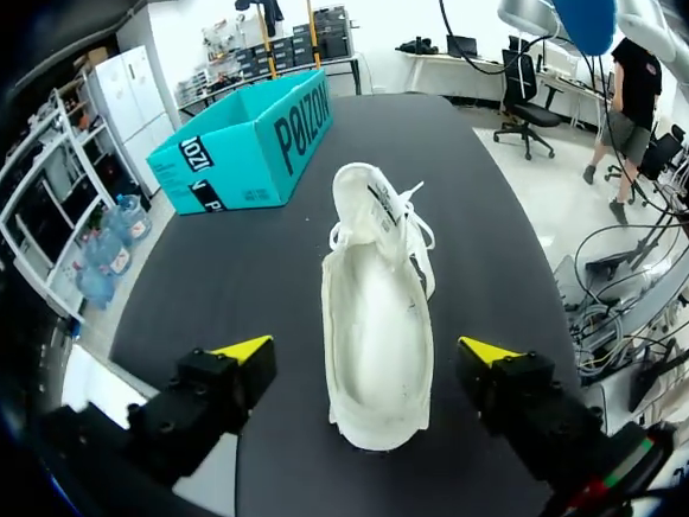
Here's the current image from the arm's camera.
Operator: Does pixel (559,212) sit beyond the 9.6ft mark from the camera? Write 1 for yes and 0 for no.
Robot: 0
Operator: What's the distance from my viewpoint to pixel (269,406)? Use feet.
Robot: The depth is 0.7ft.
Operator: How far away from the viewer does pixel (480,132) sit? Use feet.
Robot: I'd say 6.6ft.
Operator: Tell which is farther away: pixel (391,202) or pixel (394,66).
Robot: That's pixel (394,66).
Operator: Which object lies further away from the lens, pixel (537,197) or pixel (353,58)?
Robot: Pixel (353,58) is further.
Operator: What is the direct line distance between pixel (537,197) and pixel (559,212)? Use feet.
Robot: Around 0.7ft.
